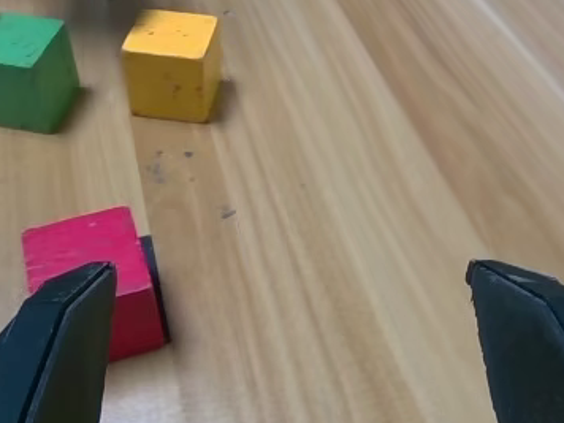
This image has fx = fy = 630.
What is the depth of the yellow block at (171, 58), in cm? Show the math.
Actual size ≈ 5.1 cm
Edge pixels: (165, 117), (176, 13)
Size in pixels = √((176 − 165)² + (117 − 13)²) = 105 px
Depth = focal length × actual size ÷ size in pixels = 630 × 5.1 ÷ 105 = 30.6 cm
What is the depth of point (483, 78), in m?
0.338
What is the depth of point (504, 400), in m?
0.108
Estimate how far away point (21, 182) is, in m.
0.291
